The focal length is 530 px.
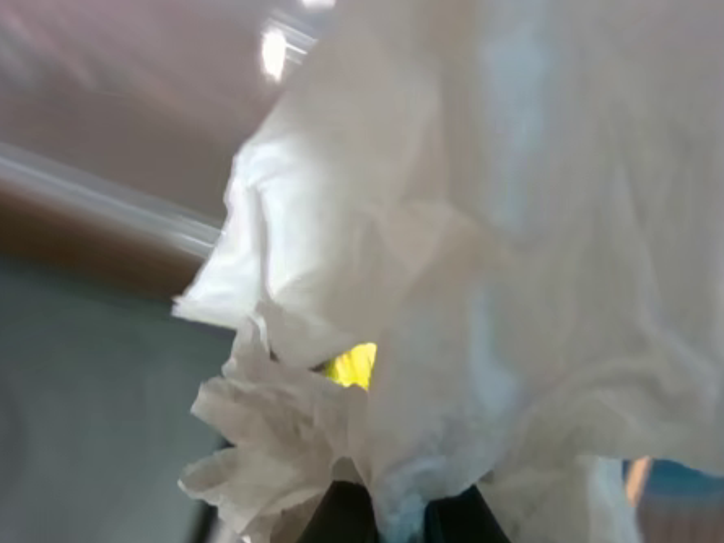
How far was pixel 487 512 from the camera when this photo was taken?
0.065m

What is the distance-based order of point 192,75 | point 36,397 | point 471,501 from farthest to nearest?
point 192,75 > point 36,397 > point 471,501

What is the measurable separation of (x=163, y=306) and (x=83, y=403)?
0.056 metres

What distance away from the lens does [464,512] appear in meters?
0.065

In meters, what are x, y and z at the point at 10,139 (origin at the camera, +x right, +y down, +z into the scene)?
(-0.162, -0.061, 0.253)

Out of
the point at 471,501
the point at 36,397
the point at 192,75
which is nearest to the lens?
the point at 471,501

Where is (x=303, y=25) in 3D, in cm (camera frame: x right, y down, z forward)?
(-3.0, -12.7, 27.6)

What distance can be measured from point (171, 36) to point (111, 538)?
24.2cm

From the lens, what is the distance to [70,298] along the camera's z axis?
25.2 cm

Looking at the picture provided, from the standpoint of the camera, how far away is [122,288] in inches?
10.11

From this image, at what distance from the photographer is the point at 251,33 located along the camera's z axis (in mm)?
276

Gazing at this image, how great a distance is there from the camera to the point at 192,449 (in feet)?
0.841

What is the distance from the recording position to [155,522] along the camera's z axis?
0.823ft

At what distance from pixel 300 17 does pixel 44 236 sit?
16.3 cm

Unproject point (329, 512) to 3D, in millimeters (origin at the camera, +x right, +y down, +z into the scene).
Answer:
(-4, 30, 66)

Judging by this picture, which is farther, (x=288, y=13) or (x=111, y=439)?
(x=288, y=13)

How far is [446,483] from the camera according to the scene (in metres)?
0.073

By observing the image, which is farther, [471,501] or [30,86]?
[30,86]

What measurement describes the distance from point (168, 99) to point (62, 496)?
0.192 m

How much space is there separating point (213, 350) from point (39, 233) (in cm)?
9.6

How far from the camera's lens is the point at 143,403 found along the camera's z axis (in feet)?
0.833
